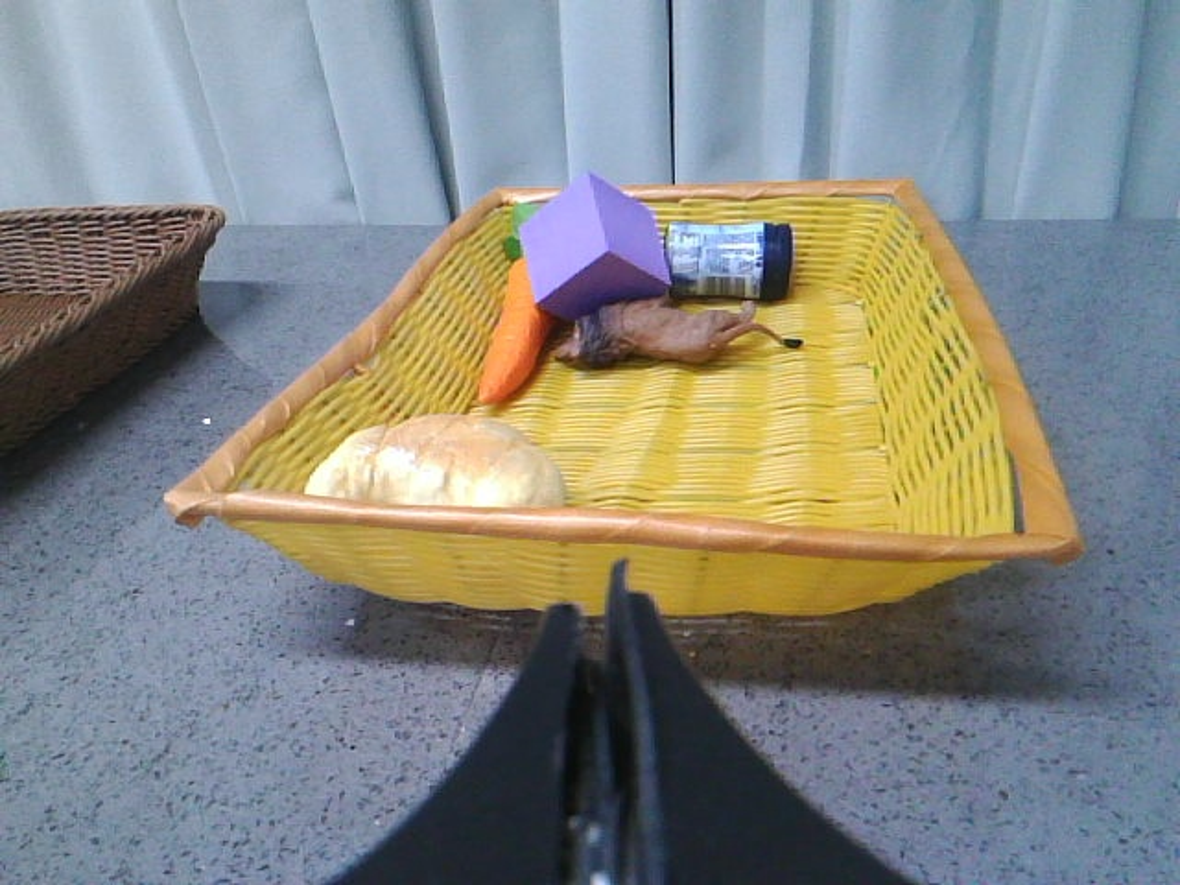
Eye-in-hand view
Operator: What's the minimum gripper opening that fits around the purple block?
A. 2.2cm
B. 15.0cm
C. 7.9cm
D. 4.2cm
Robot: C
